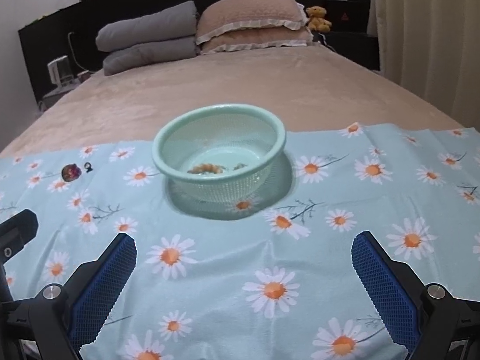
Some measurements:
1. Going by the picture alone, is the basket at pixel (237, 138) up or down from the daisy-print cloth at pixel (242, 308)? Choose one.
A: down
B: up
B
2. Is the basket at pixel (237, 138) too wide to fit in the gripper, which opens to 26 centimeters?
A: No
B: Yes
A
3. Seen from the camera, does the basket at pixel (237, 138) appear closer or farther than the daisy-print cloth at pixel (242, 308)?
A: farther
B: closer
A
